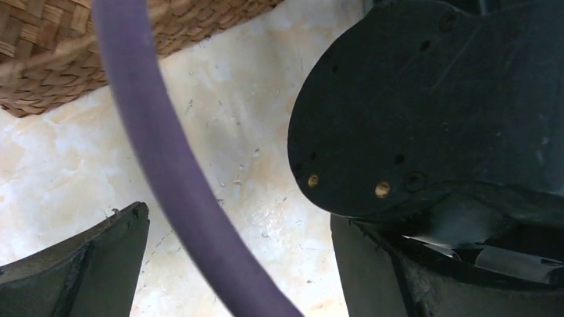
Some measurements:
From this vantage point, how far off is the wicker basket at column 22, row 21? 17.4cm.
For alignment with the wicker basket, would you move the gripper left or right? Left.
